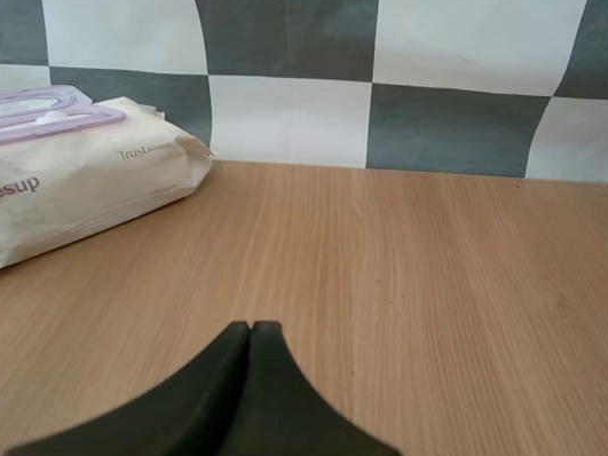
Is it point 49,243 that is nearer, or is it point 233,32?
point 49,243

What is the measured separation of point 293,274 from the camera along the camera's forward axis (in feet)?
1.036

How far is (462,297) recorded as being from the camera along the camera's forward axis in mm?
300

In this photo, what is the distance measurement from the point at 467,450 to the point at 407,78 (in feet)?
0.976

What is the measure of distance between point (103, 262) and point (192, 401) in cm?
28.0

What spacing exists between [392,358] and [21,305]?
238 mm

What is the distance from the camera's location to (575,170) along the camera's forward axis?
424 mm

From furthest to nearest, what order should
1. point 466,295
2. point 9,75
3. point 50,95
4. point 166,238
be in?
point 9,75, point 50,95, point 166,238, point 466,295

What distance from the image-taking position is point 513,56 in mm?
364

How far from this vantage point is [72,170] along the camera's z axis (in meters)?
0.301

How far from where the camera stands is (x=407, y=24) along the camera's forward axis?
0.360 metres

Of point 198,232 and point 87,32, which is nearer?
point 198,232

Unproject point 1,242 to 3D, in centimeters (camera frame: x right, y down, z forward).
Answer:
(-20.4, 1.0, 29.7)

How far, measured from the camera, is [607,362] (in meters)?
0.260

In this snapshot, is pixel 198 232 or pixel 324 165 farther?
pixel 324 165

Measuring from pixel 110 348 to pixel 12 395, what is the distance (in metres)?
0.052

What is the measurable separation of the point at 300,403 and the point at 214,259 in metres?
0.263

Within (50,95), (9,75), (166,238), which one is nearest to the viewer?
(166,238)

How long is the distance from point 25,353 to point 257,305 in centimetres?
13.7

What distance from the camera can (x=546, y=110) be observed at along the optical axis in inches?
15.33

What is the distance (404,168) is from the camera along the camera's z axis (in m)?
0.441

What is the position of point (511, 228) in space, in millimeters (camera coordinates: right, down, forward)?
(172, 0, 367)

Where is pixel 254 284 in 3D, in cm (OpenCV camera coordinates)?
(-3.4, 3.9, 30.7)
